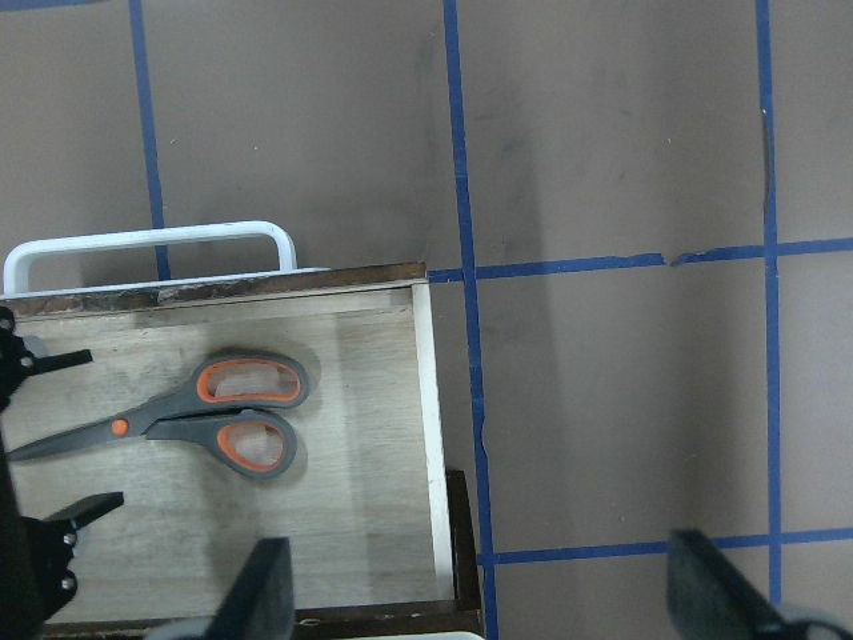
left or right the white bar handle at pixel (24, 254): left
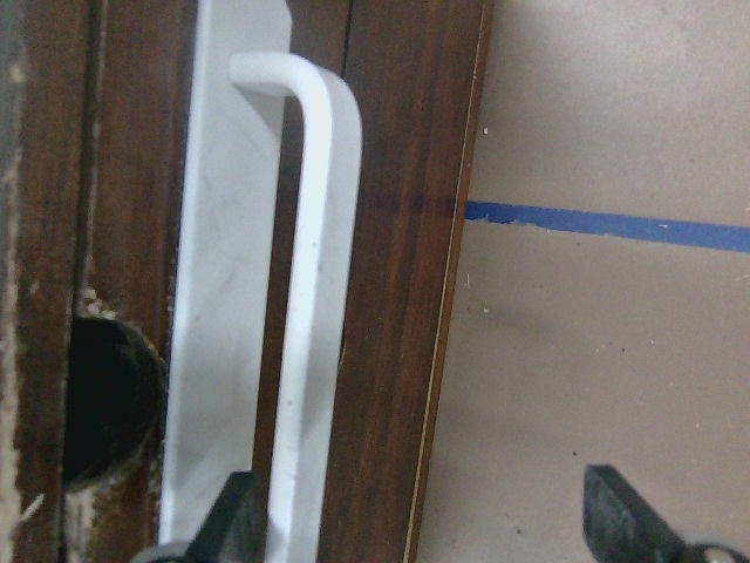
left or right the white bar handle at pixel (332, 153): left
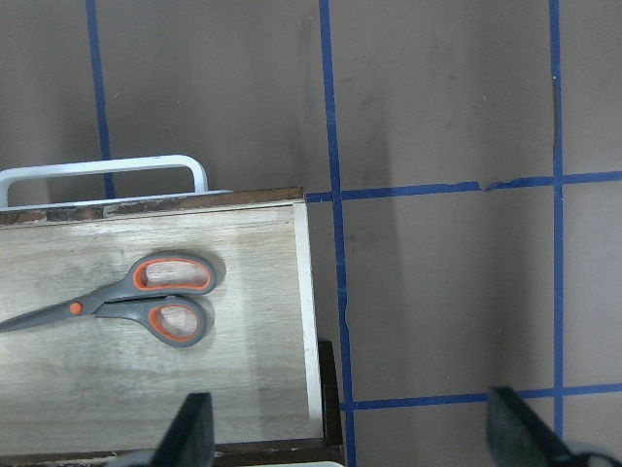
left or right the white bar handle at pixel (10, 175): left
